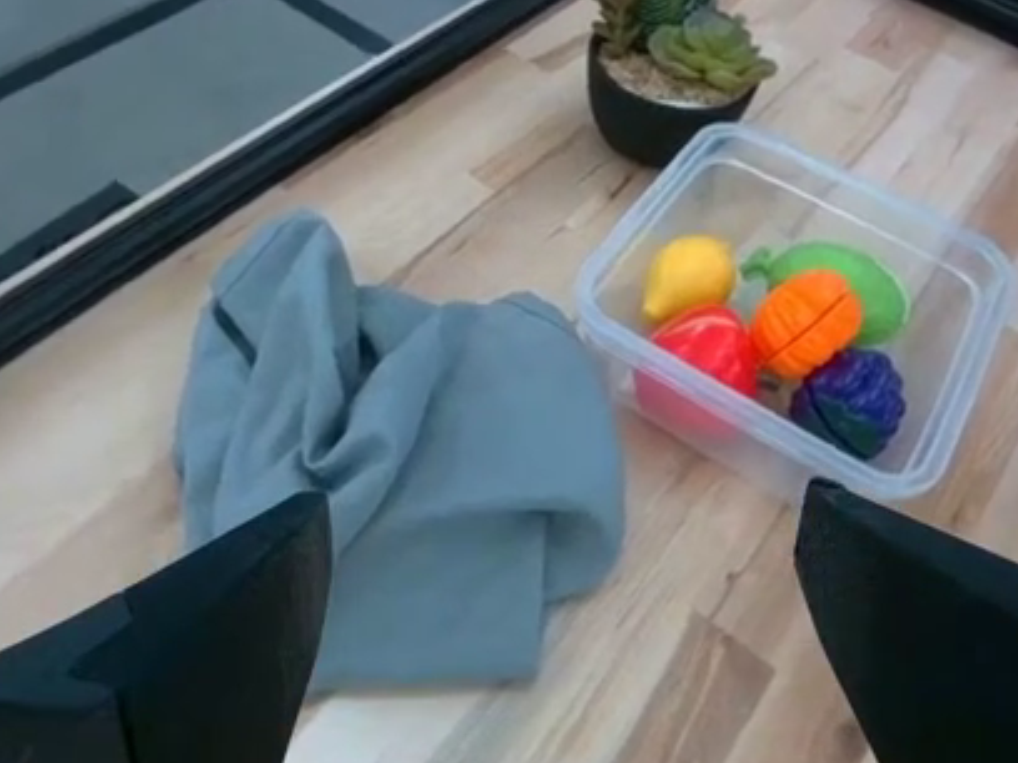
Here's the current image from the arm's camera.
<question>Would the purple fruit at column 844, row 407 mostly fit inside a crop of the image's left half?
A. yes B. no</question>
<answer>B.</answer>
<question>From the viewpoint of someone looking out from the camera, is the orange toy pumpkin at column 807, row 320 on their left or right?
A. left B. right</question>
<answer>B.</answer>
